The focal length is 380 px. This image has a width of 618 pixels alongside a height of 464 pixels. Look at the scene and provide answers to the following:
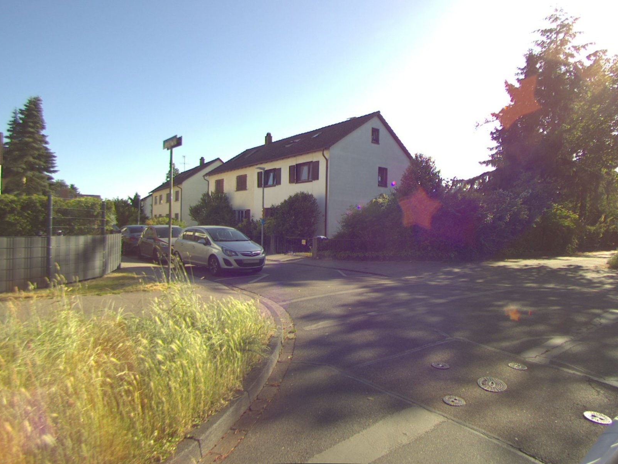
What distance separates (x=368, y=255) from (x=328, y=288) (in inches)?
307

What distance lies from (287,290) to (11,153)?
155 ft

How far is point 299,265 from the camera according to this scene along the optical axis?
597 inches

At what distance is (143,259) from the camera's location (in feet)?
51.6

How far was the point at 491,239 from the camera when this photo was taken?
18122mm

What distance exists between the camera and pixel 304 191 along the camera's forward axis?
2338 centimetres

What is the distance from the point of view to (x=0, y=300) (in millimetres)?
6665

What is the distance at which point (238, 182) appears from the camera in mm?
32491

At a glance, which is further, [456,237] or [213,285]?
[456,237]

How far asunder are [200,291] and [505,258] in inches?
568

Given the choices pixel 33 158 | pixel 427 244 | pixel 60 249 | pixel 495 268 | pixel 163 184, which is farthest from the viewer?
pixel 163 184

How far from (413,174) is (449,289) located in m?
8.88

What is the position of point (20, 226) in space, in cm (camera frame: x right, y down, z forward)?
(-853, -16, 1158)

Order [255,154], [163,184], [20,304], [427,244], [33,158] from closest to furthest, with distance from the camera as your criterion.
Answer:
[20,304] < [427,244] < [255,154] < [33,158] < [163,184]

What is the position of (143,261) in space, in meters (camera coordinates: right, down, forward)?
(-6.26, 1.08, 14.67)

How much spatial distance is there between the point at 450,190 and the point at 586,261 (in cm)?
668

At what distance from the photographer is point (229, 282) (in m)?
10.2

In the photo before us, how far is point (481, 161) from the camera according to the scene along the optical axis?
2749cm

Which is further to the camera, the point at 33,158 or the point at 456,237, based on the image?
the point at 33,158

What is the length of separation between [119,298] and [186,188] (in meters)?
43.1

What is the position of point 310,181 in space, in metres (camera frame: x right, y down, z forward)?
(0.11, -3.17, 25.01)

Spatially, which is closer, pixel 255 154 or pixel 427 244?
pixel 427 244

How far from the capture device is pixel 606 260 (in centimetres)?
1797
